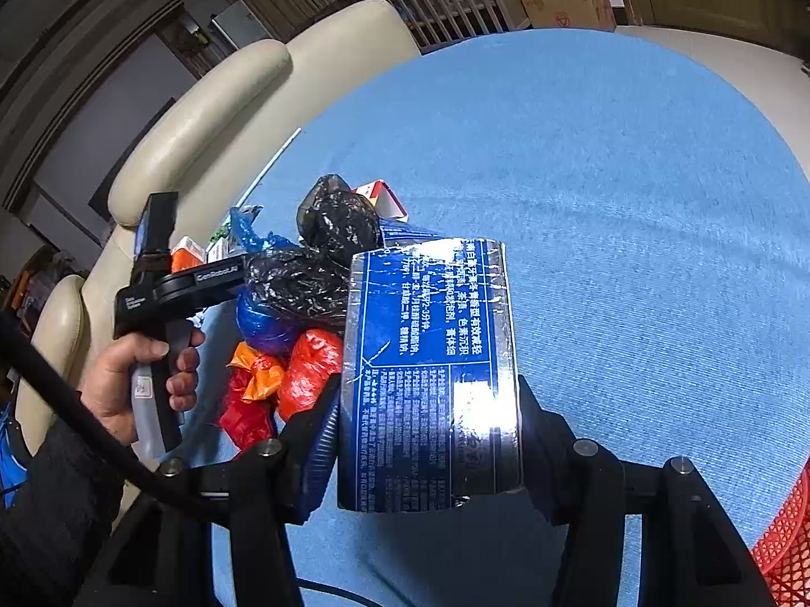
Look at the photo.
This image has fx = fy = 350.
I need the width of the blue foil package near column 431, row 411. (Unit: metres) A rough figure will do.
about 0.05 metres
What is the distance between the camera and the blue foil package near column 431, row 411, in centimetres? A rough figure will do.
about 9 centimetres
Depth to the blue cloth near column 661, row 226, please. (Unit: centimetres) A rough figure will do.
about 18 centimetres
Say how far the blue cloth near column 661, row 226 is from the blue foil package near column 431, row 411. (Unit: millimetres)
about 194 millimetres
